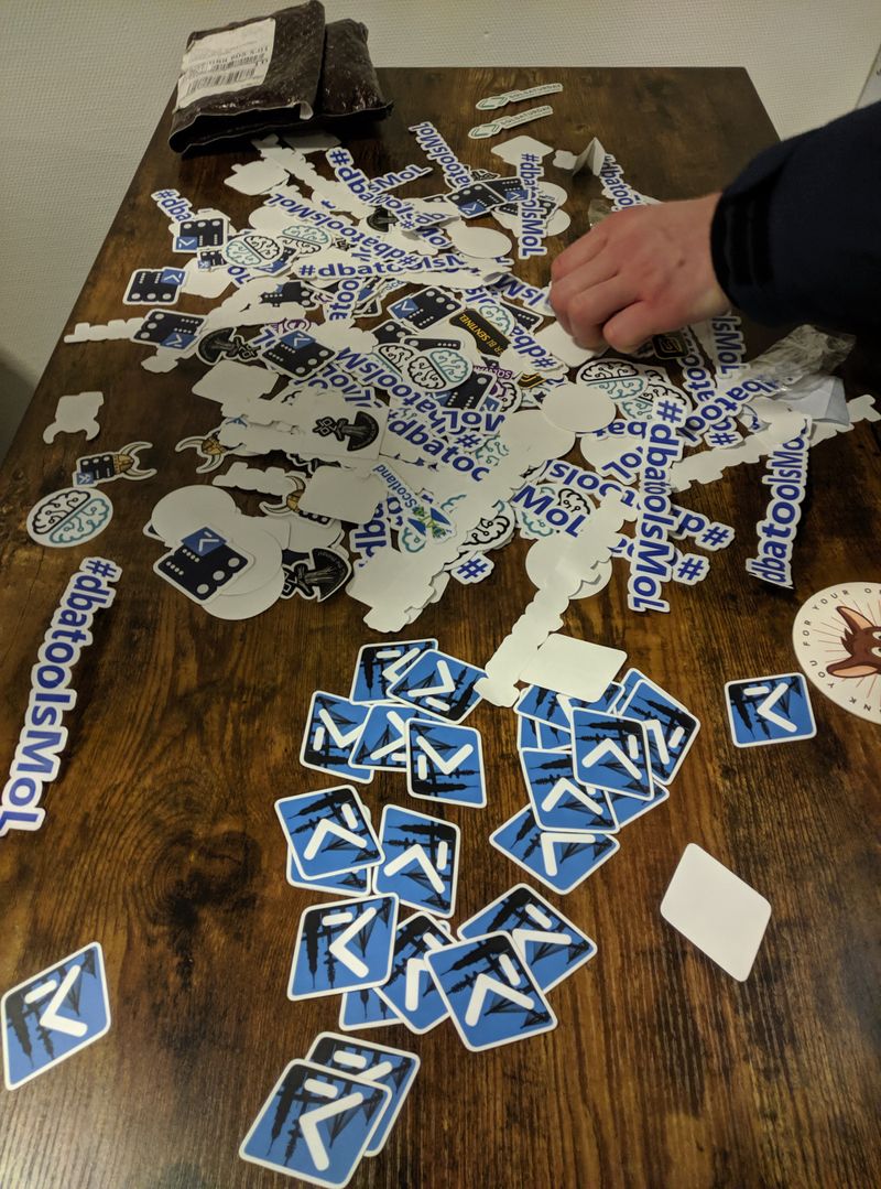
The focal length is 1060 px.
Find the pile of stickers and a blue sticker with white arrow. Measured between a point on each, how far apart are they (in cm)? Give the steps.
Pile of stickers: pixel (435, 392), depth ≈ 73.2 cm
Blue sticker with white arrow: pixel (534, 935), depth ≈ 51.4 cm
Gap in the image plane ≈ 30.7 cm
Depth gap = 73.2 - 51.4 = 21.8 cm
Distance = √(gap in the image plane² + depth gap²) = √(30.7² + 21.8²) = 37.7 cm
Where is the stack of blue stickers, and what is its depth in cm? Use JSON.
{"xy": [590, 773], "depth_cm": 56.0}
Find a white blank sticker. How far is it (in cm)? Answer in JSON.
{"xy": [716, 911], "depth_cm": 52.0}
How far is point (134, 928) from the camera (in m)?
0.517
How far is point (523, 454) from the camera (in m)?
0.696
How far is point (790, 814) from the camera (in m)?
0.547
